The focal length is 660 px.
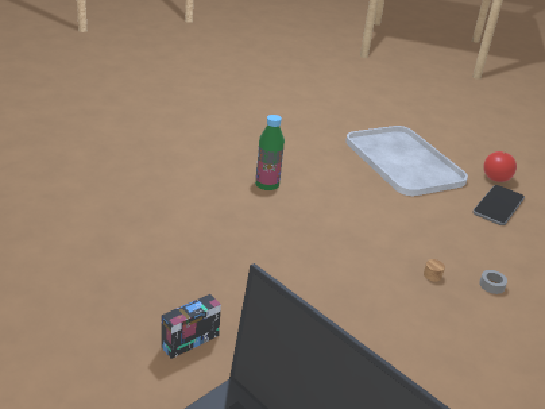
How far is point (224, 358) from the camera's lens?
3.456ft

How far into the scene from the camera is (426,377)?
105.9 cm

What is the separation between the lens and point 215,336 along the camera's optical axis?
1.086 meters

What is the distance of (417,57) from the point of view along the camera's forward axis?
2278 millimetres

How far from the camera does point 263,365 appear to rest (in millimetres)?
937

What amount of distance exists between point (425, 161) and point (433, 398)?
3.255ft

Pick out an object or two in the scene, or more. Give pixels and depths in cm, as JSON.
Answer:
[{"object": "phone", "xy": [498, 205], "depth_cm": 149.8}, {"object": "tray", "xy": [406, 161], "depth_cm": 164.2}, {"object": "bottle", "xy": [270, 155], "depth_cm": 142.6}, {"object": "box", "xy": [190, 325], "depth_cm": 103.1}]

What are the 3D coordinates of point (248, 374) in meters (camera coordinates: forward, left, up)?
(0.968, 0.034, -0.247)

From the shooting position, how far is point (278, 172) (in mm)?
1460

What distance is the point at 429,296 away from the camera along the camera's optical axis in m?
1.225

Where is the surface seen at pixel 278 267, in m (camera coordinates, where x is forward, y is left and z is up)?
(1.253, -0.012, -0.120)

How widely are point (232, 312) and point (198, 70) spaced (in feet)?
3.442

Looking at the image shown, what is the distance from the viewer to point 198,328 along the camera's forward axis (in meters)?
1.048
